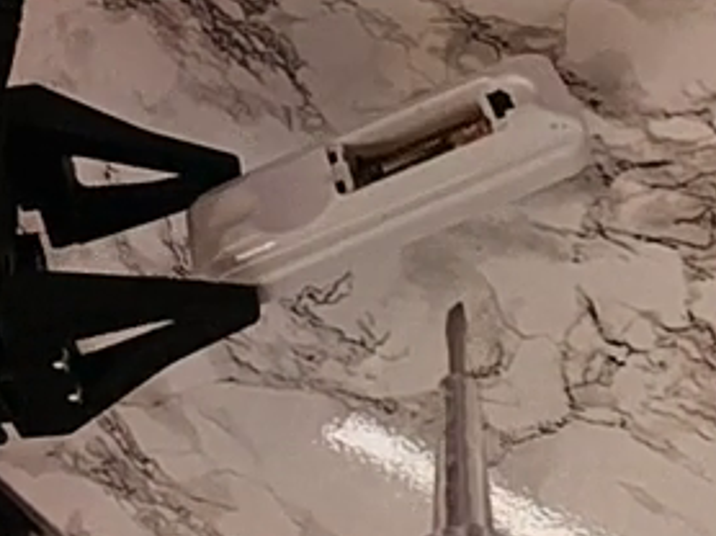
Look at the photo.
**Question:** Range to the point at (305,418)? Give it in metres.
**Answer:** 0.400 m

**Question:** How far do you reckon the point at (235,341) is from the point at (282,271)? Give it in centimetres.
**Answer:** 15.7 cm

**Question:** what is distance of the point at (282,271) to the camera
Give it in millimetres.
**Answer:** 272 mm

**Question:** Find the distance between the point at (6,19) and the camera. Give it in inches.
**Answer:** 7.4 in

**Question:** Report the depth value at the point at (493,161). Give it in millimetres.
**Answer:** 262 mm

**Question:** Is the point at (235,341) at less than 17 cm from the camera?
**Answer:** No

